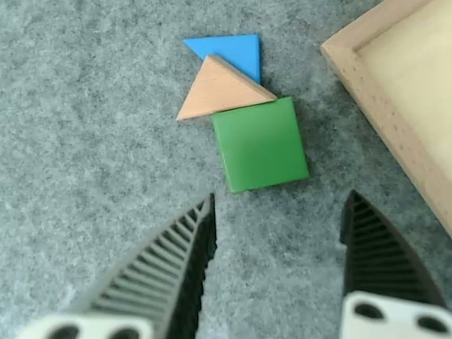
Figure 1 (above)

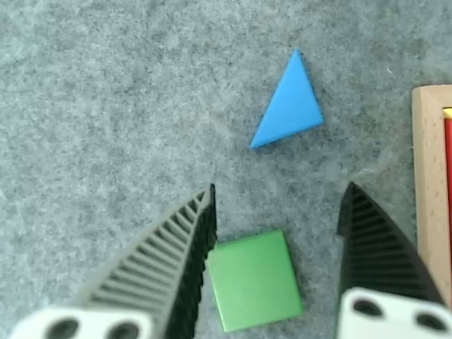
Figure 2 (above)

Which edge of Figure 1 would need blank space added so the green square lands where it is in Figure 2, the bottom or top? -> top
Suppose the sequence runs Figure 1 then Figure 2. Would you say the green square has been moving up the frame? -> no
